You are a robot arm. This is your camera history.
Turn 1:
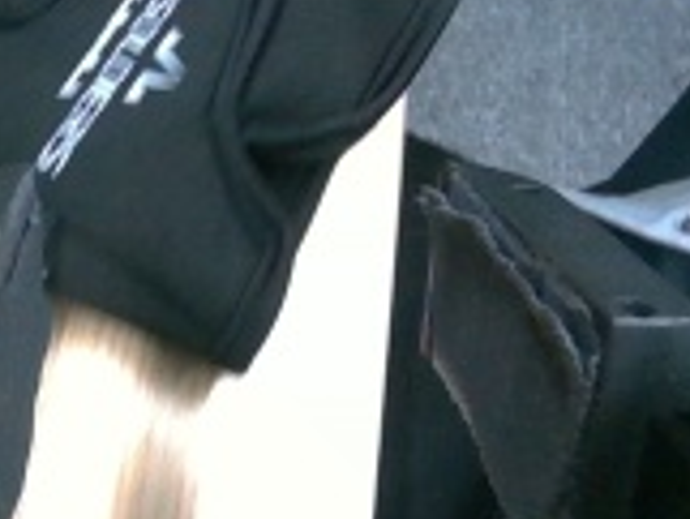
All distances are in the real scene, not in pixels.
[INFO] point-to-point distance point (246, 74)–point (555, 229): 2.9 in
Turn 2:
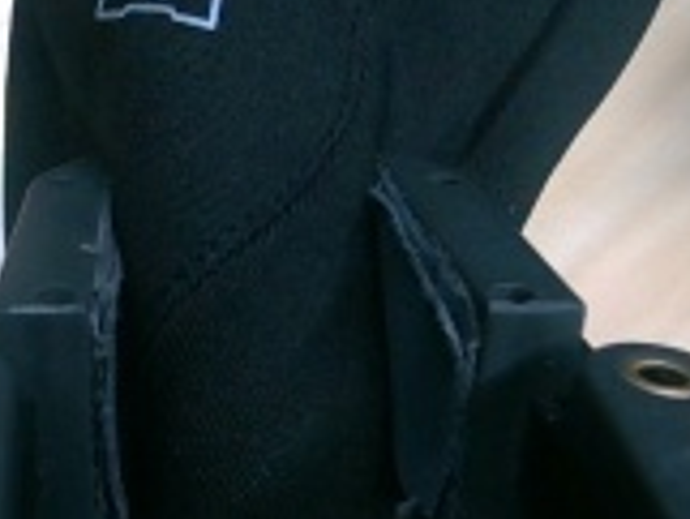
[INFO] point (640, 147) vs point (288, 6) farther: point (640, 147)
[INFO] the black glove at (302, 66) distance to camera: 3.6 in
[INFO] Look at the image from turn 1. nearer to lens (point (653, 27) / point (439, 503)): point (439, 503)
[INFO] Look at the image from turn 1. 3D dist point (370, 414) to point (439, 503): 1.8 in
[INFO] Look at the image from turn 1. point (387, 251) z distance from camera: 6.9 in
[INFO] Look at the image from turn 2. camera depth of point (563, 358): 3.2 in
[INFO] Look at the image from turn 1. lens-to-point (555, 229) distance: 3.7 in
